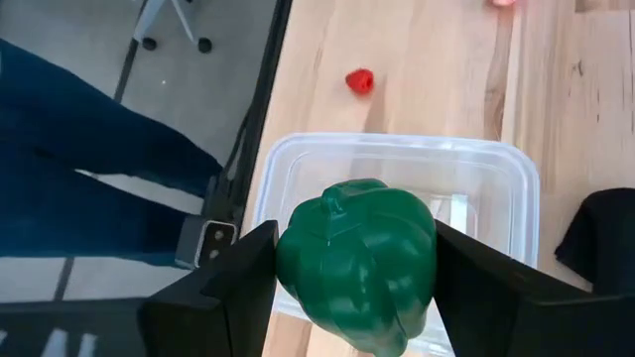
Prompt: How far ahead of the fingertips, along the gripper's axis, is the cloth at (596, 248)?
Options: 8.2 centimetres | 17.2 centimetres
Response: 8.2 centimetres

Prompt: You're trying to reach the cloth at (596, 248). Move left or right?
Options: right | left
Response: right

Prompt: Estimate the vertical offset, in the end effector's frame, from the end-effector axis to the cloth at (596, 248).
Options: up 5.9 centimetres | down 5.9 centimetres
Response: down 5.9 centimetres

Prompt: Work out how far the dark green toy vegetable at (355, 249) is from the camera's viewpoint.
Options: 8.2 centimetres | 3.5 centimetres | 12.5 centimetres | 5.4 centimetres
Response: 8.2 centimetres

